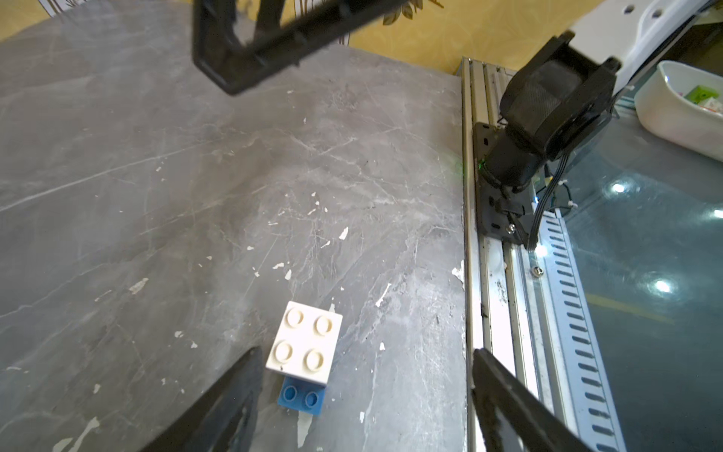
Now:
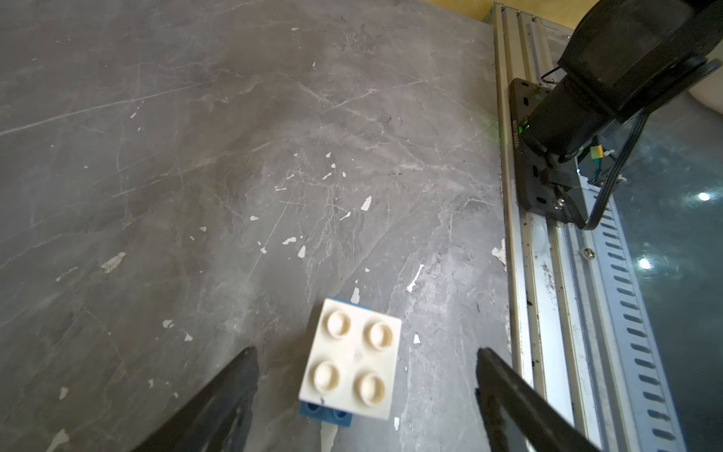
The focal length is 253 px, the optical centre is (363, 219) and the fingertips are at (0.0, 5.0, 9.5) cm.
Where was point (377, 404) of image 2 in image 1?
[318, 370]
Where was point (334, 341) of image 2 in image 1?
[292, 329]
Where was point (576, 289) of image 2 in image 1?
[526, 303]
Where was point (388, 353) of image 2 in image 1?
[329, 337]
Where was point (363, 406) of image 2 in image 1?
[309, 372]
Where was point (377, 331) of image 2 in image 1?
[323, 323]
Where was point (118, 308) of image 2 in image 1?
[140, 322]
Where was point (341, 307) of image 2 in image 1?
[300, 307]
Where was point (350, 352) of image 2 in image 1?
[303, 336]
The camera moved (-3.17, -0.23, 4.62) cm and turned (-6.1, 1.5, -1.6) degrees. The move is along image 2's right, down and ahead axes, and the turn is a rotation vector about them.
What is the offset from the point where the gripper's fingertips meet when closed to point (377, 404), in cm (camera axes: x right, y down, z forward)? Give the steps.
Match in image 1: (318, 370)
Lens distortion: small
With the camera's turn undone = (318, 370) rotated by (6.1, -1.5, 1.6) degrees = (310, 335)
Disparity in y = 335 - 404 = -69 px
Pixels from centre = 335 - 219 = 116 px
Depth = (focal length * move down - pixels from centre * move ahead) / disparity = (253 * (-0.23) - 116 * 4.62) / (-69) = (-58.19 - 535.92) / (-69) = -594.11 / (-69) = 8.6 cm
Right of the camera ≈ 0.5 cm
Down from the camera ≈ 5.9 cm
Offset = (right, down, depth) - fingertips = (0.5, 5.9, 8.6) - (0.0, 5.0, 9.5) = (0.5, 0.9, -0.9) cm
Between the fingers? yes
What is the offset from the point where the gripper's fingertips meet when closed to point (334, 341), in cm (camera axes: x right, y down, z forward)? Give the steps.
Match in image 1: (292, 329)
Lens distortion: small
With the camera's turn undone = (292, 329) rotated by (6.1, -1.5, 1.6) degrees = (285, 297)
Disparity in x = 285 - 334 = -49 px
Pixels from centre = 285 - 363 = -78 px
Depth = (focal length * move right - pixels from centre * move ahead) / disparity = (253 * (-3.17) - (-78) * 4.62) / (-49) = (-802.01 - (-360.36)) / (-49) = -441.65 / (-49) = 9.0 cm
Right of the camera ≈ -1.0 cm
Down from the camera ≈ 4.1 cm
Offset = (right, down, depth) - fingertips = (-1.0, 4.1, 9.0) - (0.0, 5.0, 9.5) = (-1.0, -0.9, -0.5) cm
Between the fingers? maybe
